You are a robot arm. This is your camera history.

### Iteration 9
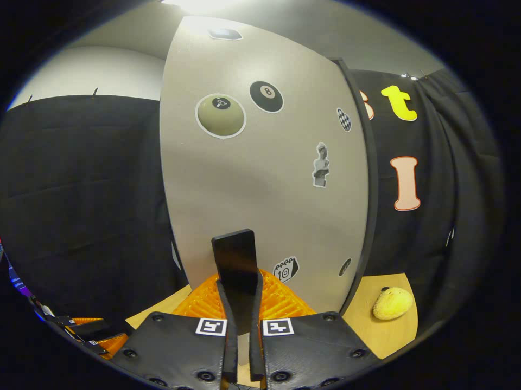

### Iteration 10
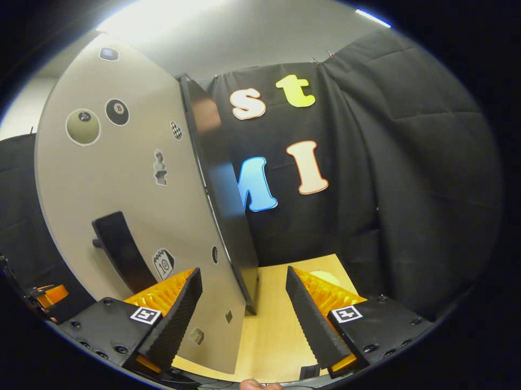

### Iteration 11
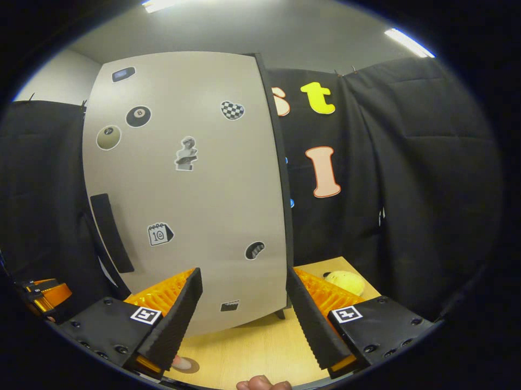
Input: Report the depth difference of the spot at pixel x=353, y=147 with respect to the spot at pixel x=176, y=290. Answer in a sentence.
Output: Relative to the camera, the spot at pixel x=353, y=147 is deeper than the spot at pixel x=176, y=290 by 29.5 inches.
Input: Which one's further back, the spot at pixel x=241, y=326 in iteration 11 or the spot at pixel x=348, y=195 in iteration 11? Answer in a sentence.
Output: Measured from the camera, the farther of the spot at pixel x=241, y=326 in iteration 11 and the spot at pixel x=348, y=195 in iteration 11 is the spot at pixel x=348, y=195 in iteration 11.
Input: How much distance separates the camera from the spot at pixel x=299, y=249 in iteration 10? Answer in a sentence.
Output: The picture puts the spot at pixel x=299, y=249 in iteration 10 at a depth of 33.8 inches.
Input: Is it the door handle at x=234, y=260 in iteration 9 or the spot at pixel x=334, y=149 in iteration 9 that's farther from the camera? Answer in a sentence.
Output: Between the door handle at x=234, y=260 in iteration 9 and the spot at pixel x=334, y=149 in iteration 9, the one lying at greater depth is the spot at pixel x=334, y=149 in iteration 9.
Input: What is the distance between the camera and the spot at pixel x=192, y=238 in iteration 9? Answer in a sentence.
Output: Measured from the camera, the spot at pixel x=192, y=238 in iteration 9 is 4.3 inches away.
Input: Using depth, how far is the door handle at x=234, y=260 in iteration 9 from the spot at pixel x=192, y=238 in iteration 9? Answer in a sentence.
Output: A string stretched from the door handle at x=234, y=260 in iteration 9 to the spot at pixel x=192, y=238 in iteration 9 would measure 1.3 inches.
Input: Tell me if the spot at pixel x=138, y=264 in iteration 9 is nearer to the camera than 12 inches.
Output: no
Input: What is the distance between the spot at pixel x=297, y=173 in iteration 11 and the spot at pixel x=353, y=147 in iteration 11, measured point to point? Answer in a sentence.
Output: Going straight from the spot at pixel x=297, y=173 in iteration 11 to the spot at pixel x=353, y=147 in iteration 11 covers 15.6 inches.
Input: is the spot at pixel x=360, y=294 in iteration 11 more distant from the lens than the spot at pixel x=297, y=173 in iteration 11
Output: no
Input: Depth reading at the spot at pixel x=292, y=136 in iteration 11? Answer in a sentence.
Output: The distance from the camera to the spot at pixel x=292, y=136 in iteration 11 is 31.7 inches.
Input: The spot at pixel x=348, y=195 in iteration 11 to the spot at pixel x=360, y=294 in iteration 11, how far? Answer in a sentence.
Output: The actual distance between the spot at pixel x=348, y=195 in iteration 11 and the spot at pixel x=360, y=294 in iteration 11 is close to 22.3 inches.
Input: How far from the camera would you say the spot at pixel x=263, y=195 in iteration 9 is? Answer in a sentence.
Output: Looking through the camera, the spot at pixel x=263, y=195 in iteration 9 is about 5.7 inches away.
